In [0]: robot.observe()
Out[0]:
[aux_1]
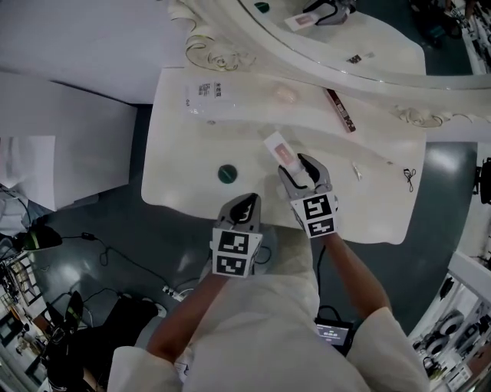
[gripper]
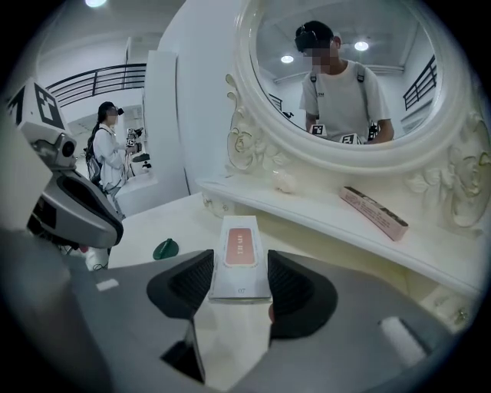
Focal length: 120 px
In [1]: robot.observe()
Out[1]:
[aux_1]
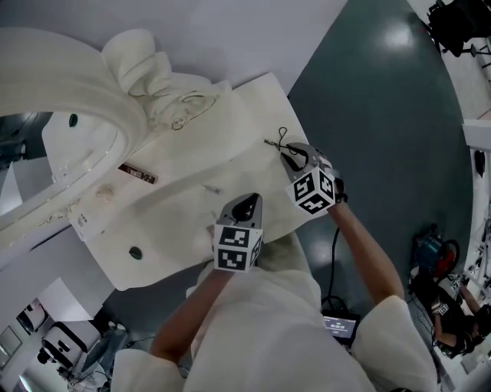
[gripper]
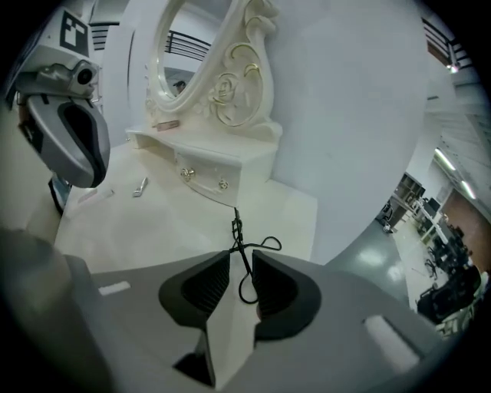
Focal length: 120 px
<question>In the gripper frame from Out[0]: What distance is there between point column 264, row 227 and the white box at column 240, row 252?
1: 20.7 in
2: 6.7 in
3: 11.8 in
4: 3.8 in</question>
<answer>2</answer>
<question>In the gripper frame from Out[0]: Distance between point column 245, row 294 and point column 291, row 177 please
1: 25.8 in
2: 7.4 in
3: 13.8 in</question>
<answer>2</answer>
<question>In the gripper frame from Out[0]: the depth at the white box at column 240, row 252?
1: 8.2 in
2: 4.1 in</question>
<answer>2</answer>
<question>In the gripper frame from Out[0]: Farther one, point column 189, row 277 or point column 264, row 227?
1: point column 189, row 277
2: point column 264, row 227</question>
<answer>2</answer>
